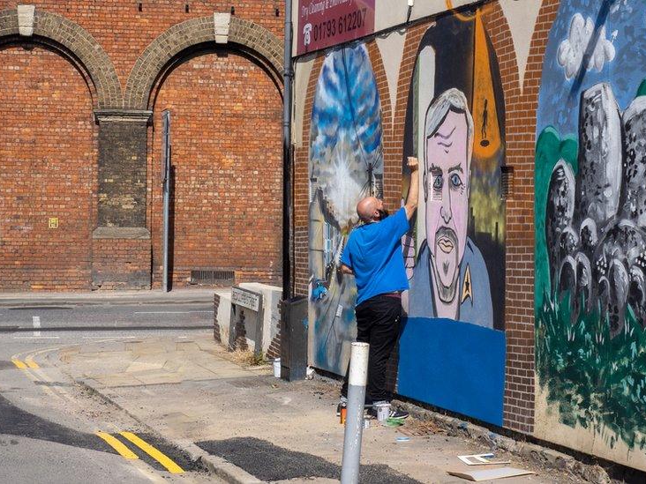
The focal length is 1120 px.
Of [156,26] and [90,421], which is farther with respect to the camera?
[156,26]

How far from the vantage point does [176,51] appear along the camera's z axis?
91.7 feet

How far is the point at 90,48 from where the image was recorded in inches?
1091

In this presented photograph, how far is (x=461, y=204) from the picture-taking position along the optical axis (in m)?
8.93

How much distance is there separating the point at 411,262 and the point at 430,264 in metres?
0.34

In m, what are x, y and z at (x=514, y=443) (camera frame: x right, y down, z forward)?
(1.42, 1.48, 8.19)

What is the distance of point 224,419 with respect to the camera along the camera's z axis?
9931 mm

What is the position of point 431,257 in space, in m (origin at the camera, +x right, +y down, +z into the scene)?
(0.92, 0.13, 9.44)

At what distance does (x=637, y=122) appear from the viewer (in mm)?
6922

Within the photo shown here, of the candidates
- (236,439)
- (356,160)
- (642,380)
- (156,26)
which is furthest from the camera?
(156,26)

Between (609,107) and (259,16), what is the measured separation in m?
22.0

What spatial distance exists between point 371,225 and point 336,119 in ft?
8.40

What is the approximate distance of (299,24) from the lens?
12409 millimetres

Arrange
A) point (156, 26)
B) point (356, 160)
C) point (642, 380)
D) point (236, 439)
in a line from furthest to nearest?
1. point (156, 26)
2. point (356, 160)
3. point (236, 439)
4. point (642, 380)

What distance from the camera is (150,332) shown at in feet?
61.3

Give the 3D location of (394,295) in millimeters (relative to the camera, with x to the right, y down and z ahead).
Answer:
(596, 446, 9242)

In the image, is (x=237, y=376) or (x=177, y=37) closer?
(x=237, y=376)

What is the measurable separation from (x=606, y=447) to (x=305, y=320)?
210 inches

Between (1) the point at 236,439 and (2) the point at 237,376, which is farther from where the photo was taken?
(2) the point at 237,376

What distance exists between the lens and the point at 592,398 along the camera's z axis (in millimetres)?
7328

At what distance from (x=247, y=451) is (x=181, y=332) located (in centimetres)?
1017

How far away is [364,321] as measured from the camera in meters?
9.35

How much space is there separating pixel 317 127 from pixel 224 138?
16676 mm
